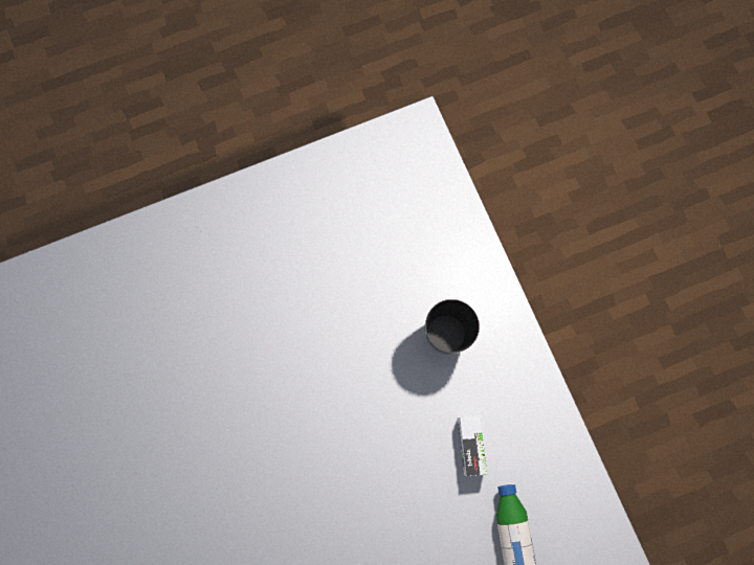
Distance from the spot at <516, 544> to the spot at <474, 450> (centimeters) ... 16
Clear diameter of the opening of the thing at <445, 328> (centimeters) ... 9
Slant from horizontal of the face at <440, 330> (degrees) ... 0
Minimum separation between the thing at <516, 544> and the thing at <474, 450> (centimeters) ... 3
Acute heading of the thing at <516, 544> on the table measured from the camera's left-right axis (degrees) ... 82
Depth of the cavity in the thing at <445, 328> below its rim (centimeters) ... 11
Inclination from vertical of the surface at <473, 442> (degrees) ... 90
